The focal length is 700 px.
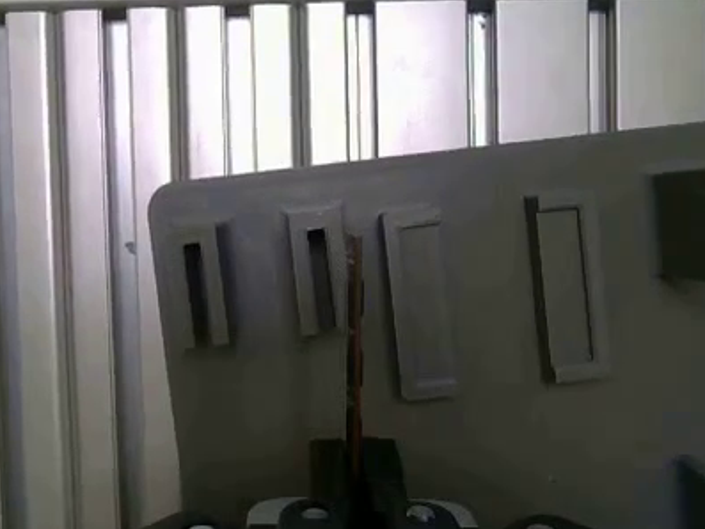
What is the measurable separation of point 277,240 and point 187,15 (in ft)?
0.259

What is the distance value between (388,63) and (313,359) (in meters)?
0.098

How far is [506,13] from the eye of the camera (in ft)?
0.752

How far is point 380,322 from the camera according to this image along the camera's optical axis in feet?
0.714

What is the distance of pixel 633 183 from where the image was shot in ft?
0.747

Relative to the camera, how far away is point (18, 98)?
0.714 ft

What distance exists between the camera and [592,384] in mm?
231

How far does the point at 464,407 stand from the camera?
0.228 meters

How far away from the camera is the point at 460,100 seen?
0.229 m

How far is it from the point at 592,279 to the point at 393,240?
62 millimetres

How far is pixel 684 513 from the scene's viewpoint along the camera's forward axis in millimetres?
236

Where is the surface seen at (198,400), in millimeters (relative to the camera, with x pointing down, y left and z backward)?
(43, 49, -220)

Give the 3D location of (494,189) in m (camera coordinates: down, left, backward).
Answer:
(-0.024, -0.044, -0.224)

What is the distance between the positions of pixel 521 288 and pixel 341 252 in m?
0.061

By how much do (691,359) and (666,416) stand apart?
20 millimetres

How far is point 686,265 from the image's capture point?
21.7cm

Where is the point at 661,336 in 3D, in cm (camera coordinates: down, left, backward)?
(2.3, -9.8, -23.2)

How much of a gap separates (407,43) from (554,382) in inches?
4.65
